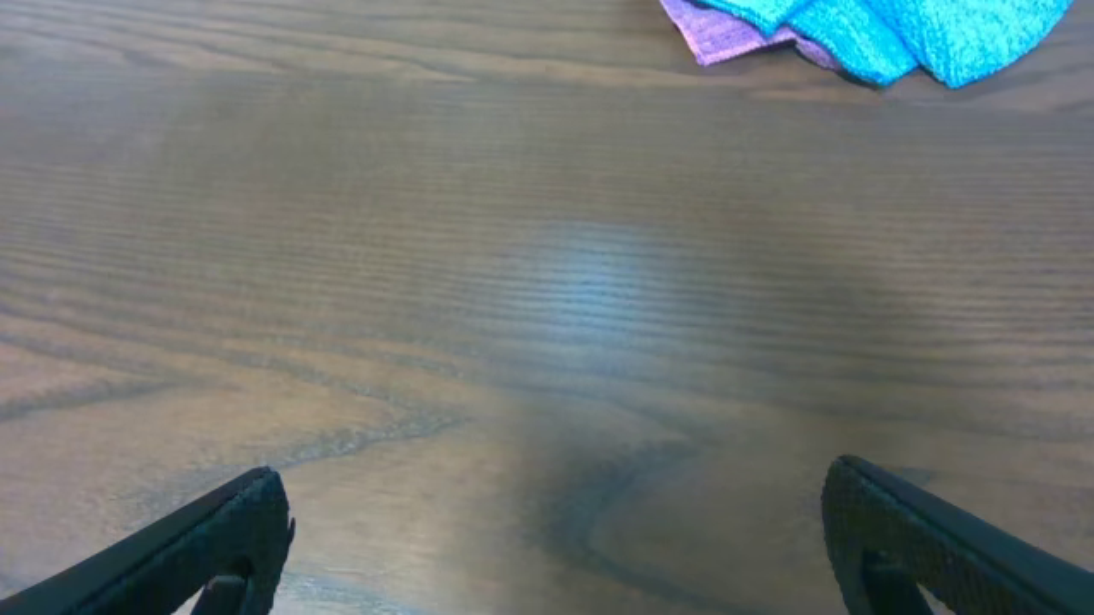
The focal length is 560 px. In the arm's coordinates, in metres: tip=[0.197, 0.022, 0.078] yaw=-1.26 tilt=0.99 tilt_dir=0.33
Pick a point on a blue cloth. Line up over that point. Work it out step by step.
Blue cloth: at (963, 36)
Spot straight below the gripper: (552, 571)
Error right in the picture ≈ 0.194 m
Error up in the picture ≈ 0.221 m
Picture right, in the arm's axes = (cos(yaw), sin(yaw)) = (cos(-1.26), sin(-1.26)) = (0.306, -0.952)
Picture up, in the arm's axes = (-sin(yaw), cos(yaw)) = (0.952, 0.306)
Move = error right · picture right + error up · picture up = 0.194 · (0.306, -0.952) + 0.221 · (0.952, 0.306) = (0.270, -0.117) m
Target = tip + move = (0.197, 0.022) + (0.270, -0.117) = (0.467, -0.095) m
Length of the move = √(0.270² + (-0.117)²) = 0.294 m
Lined up before the move (within 0.02 m)? 0.294 ≥ 0.02, so no
